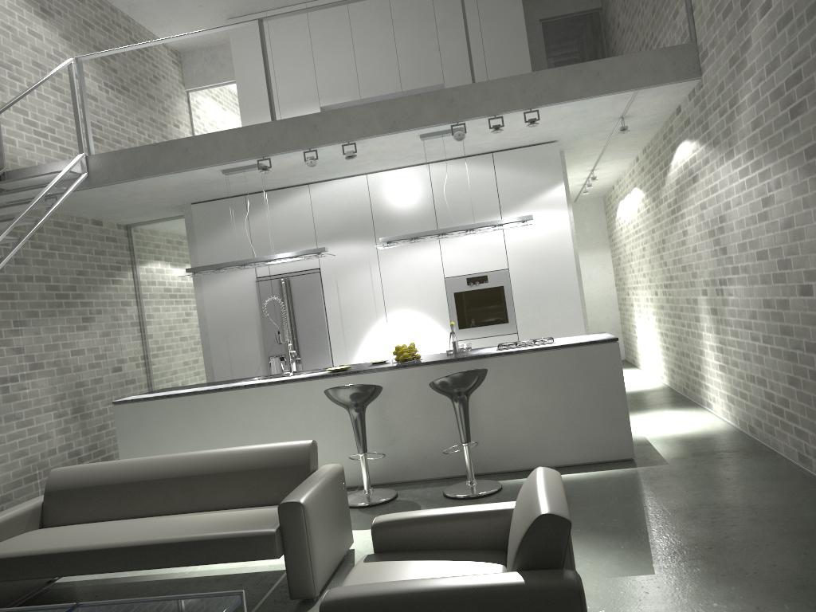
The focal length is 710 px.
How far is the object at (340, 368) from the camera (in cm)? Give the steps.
Opposite edges: (327, 370), (351, 366)
Real span ≈ 21.6 cm
Apparent span = √((351 − 327)² + (370 − 366)²) = 24 px
Depth = focal length × real span / apparent span = 710 × 21.6 / 24 = 639.0 cm
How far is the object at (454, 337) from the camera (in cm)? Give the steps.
Opposite edges: (451, 321), (455, 354)
Real span ≈ 30.1 cm
Apparent span = √((455 − 451)² + (354 − 321)²) = 33 px
Depth = focal length × real span / apparent span = 710 × 30.1 / 33 = 647.6 cm
